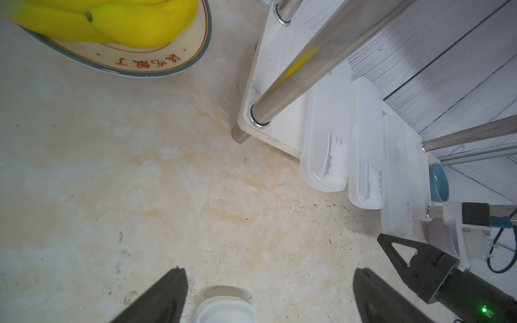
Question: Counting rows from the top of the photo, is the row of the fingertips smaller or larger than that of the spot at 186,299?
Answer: smaller

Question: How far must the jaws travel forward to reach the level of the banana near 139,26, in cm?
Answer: approx. 14.2 cm

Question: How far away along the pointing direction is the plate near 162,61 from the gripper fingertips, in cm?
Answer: approx. 18.3 cm

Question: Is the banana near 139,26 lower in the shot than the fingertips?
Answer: no

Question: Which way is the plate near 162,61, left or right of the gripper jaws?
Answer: left

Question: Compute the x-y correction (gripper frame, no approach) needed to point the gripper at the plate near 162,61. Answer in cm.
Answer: left by 12.1 cm / up by 10.0 cm

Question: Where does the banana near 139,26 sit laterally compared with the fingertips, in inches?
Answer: left by 4.5 in

